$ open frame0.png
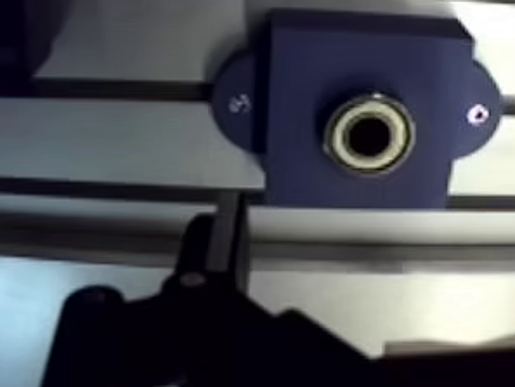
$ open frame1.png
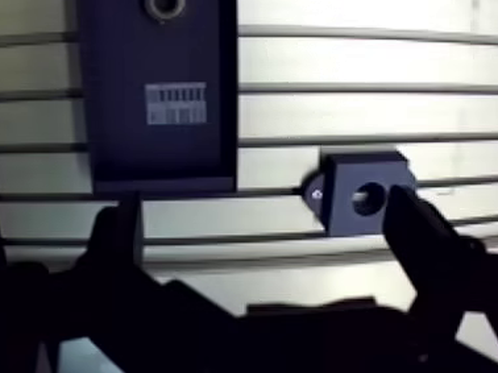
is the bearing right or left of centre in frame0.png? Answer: Right
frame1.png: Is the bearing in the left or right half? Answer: Left
